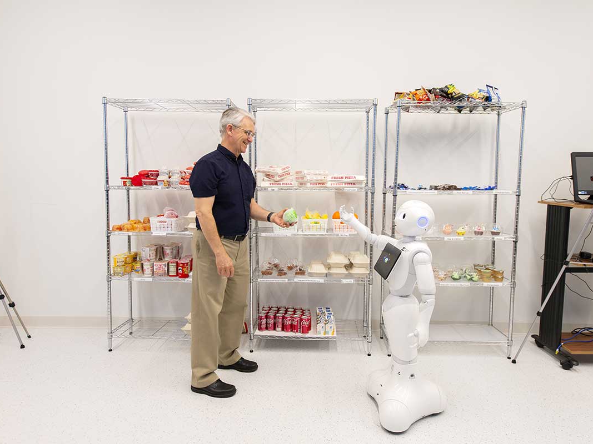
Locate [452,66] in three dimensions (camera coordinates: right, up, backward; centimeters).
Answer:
(149, 149, -356)

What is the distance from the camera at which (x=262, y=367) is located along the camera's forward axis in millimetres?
3074

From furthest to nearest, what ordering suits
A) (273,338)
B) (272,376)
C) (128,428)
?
(273,338) > (272,376) > (128,428)

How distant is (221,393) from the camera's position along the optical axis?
263 centimetres

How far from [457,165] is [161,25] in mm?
3196

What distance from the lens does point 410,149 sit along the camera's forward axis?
3.66m

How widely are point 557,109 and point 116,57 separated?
4.30 m

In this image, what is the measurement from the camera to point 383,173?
12.0 feet

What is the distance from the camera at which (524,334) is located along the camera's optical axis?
12.3 feet

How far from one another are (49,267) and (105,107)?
1839mm

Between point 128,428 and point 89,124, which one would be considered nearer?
point 128,428

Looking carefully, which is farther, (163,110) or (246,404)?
(163,110)

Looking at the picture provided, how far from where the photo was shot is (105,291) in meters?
3.91

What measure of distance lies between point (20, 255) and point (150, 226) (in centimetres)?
159

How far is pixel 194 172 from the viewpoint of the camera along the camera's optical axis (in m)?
2.51

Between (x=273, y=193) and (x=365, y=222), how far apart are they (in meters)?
0.96

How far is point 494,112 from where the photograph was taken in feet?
11.6

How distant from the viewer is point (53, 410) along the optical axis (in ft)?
8.21

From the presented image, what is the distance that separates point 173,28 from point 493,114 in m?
3.22

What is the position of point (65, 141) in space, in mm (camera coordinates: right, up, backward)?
(-2311, 809, -3762)

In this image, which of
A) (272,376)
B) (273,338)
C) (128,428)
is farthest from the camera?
(273,338)

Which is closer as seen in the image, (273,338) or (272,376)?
(272,376)

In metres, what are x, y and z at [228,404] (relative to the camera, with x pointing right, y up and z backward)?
(-0.46, -1.25, -2.56)
